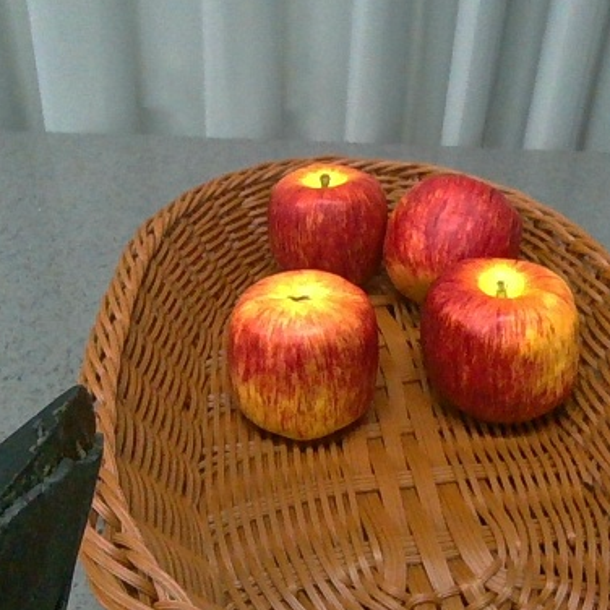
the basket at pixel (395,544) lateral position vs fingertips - 3 cm right
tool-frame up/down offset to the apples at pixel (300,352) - 9 cm down
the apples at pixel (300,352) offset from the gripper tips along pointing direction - 12 cm
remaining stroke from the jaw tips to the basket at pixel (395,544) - 8 cm
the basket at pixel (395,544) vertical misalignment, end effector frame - 14 cm down
